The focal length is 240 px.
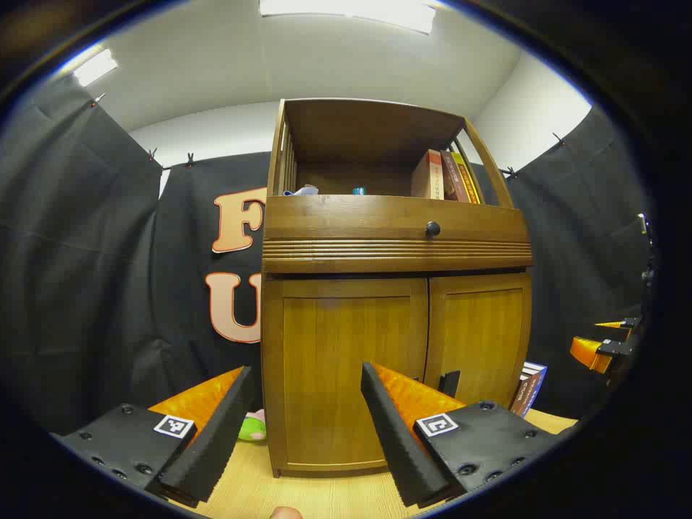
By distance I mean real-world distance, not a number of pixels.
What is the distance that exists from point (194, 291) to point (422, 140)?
1136mm

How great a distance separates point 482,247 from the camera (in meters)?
0.391

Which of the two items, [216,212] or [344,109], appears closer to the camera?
[344,109]

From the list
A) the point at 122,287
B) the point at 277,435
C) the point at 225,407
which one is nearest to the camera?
the point at 225,407

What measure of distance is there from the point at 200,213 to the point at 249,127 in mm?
824

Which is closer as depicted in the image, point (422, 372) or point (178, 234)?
point (422, 372)

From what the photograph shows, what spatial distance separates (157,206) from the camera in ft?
2.564

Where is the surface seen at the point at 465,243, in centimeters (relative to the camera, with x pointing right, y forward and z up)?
(22.4, 38.9, 3.4)

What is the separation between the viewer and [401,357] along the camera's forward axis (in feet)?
1.177

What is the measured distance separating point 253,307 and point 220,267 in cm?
23.3

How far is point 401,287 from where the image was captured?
1.237ft

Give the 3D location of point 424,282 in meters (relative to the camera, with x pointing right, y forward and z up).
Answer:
(0.137, 0.384, -0.043)

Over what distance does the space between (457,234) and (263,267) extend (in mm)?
346

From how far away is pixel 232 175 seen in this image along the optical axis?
3.109 ft

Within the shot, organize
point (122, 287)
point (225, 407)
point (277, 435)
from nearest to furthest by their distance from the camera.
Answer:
point (225, 407), point (277, 435), point (122, 287)

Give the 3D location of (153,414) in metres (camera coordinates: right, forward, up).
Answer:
(-0.078, 0.050, -0.078)

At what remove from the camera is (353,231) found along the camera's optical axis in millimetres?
370

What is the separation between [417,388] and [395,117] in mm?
782

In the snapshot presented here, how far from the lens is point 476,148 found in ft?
1.751

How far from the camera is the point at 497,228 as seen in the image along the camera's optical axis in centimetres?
40.5

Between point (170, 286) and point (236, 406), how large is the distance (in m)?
0.952

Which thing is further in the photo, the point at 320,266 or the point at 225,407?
the point at 320,266
